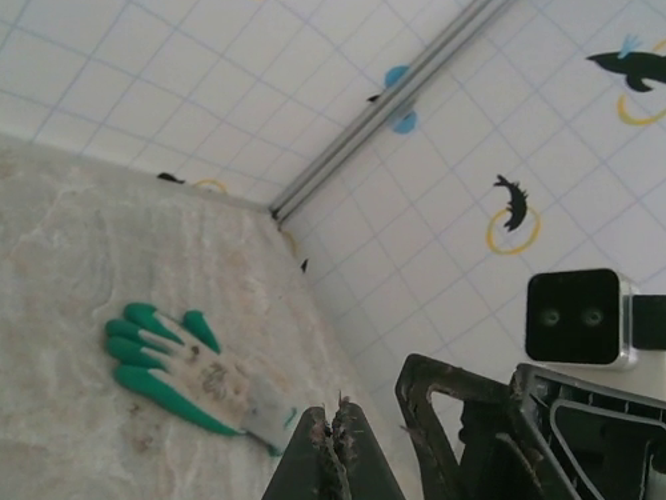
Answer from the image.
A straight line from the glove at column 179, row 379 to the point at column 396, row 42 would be 57.9 centimetres long.
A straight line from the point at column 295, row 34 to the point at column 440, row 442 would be 62.3 centimetres long.
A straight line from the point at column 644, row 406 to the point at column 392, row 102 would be 75.4 centimetres long.
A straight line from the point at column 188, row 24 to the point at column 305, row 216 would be 43.3 centimetres long.
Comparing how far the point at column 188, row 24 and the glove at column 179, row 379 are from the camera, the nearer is the glove at column 179, row 379.
